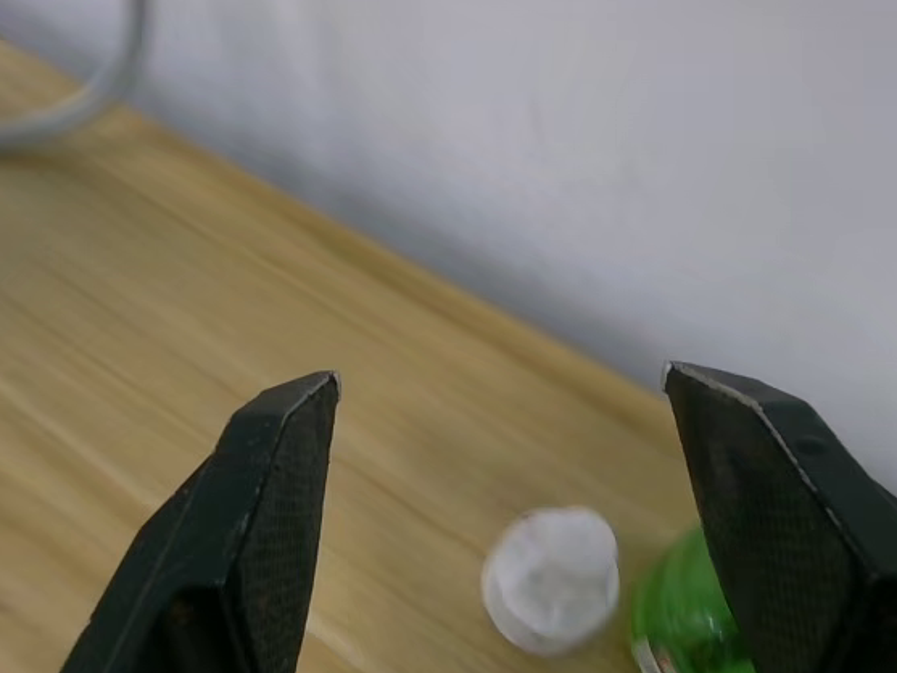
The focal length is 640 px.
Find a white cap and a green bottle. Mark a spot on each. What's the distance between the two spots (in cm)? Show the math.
White cap: at (553, 565), depth: about 14.0 cm
Green bottle: at (673, 665), depth: about 13.3 cm
Offset in the image plane: about 3.1 cm
Depth offset = 14.0 - 13.3 = 0.7 cm
Straight-line distance = sqrt(offset in the image plane^2 + depth offset^2) = sqrt(3.1^2 + 0.7^2) = 3.2 cm
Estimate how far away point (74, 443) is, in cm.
16.4
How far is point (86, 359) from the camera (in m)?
0.179
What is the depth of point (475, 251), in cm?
24.4
